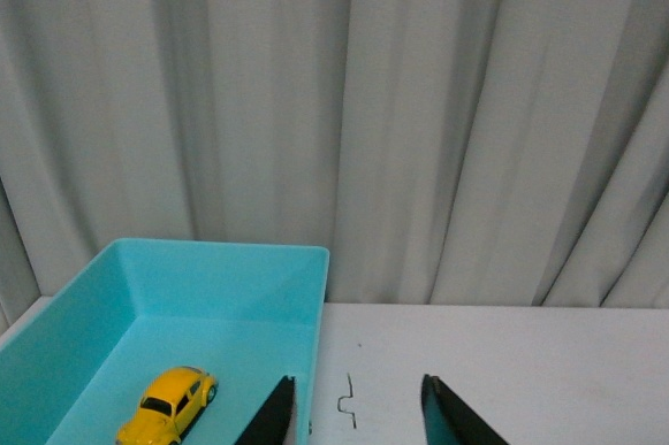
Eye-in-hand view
axial distance tip to the toy: 0.22 m
the toy lateral displacement: left: 0.12 m
